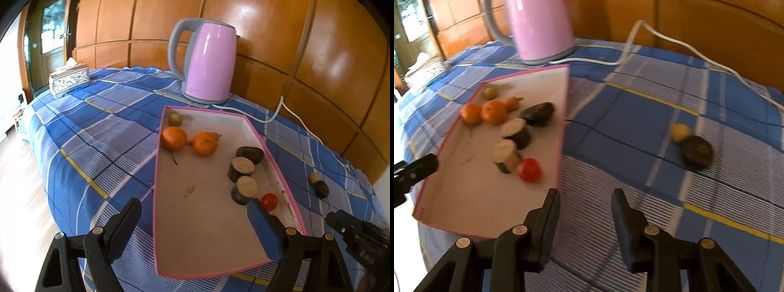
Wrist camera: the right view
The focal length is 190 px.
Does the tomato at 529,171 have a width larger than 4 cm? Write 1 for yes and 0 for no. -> 0
